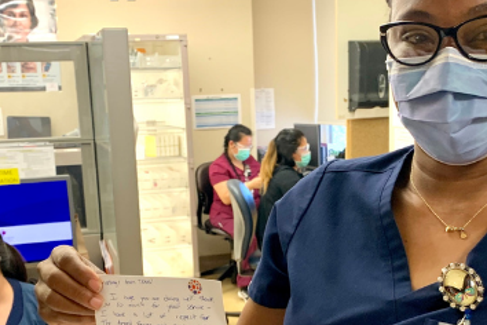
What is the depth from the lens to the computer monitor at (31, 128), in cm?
459.0
